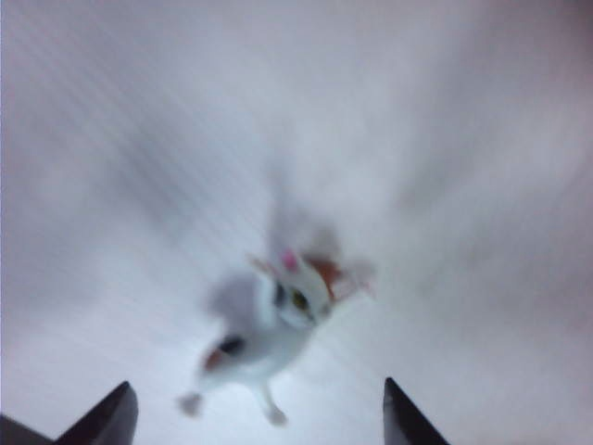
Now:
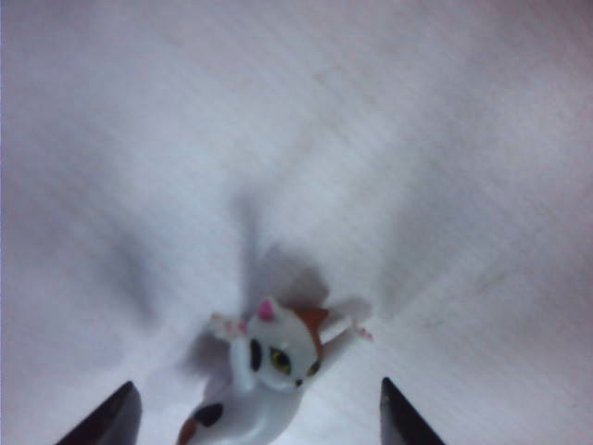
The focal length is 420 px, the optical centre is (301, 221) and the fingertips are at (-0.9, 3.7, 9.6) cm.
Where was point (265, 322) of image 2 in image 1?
[288, 267]
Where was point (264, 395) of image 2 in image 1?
[281, 330]
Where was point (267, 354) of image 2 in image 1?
[288, 293]
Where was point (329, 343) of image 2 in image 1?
[337, 296]
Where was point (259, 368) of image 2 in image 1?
[281, 304]
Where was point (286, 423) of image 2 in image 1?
[293, 358]
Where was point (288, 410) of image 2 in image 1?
[298, 346]
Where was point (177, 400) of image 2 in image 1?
[194, 334]
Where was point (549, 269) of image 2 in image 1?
[532, 247]
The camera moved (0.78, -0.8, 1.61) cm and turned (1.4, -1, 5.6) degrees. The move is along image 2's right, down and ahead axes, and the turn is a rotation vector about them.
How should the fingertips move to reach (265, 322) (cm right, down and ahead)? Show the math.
In image 1: (288, 267)
Lens distortion: small
Without the rotation = (288, 267) rotated by (-1.4, 1, -5.6) degrees = (300, 278)
Disparity in y = 278 − 322 = -44 px
Pixels from centre = 278 − 221 = 57 px
Depth = (focal length × move down − pixels from centre × move ahead) ÷ disparity = (420 × (-0.8) − 57 × 1.61) ÷ (-44) = (-336 − 91.77) ÷ (-44) = -427.77 ÷ (-44) = 9.7 cm
Right of the camera = (x − centre x) × depth ÷ focal length = (265 − 301) × 9.7 ÷ 420 = -0.8 cm
Down from the camera = (y − centre y) × depth ÷ focal length = (322 − 221) × 9.7 ÷ 420 = 2.3 cm
From the fingertips = (right, down, depth) − fingertips = (-0.8, 2.3, 9.7) − (-0.9, 3.7, 9.6) = (0.1, -1.4, 0.1) cm
Between the fingers? maybe
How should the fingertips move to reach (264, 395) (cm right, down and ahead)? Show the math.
In image 1: (281, 330)
Lens distortion: small
Without the rotation = (281, 330) rotated by (-1.4, 1, -5.6) degrees = (300, 342)
Disparity in y = 342 − 395 = -53 px
Pixels from centre = 342 − 221 = 121 px
Depth = (focal length × move down − pixels from centre × move ahead) ÷ disparity = (420 × (-0.8) − 121 × 1.61) ÷ (-53) = (-336 − 194.81) ÷ (-53) = -530.81 ÷ (-53) = 10.0 cm
Right of the camera = (x − centre x) × depth ÷ focal length = (264 − 301) × 10.0 ÷ 420 = -0.9 cm
Down from the camera = (y − centre y) × depth ÷ focal length = (395 − 221) × 10.0 ÷ 420 = 4.1 cm
From the fingertips = (right, down, depth) − fingertips = (-0.9, 4.1, 10.0) − (-0.9, 3.7, 9.6) = (0.0, 0.4, 0.4) cm
Between the fingers? yes
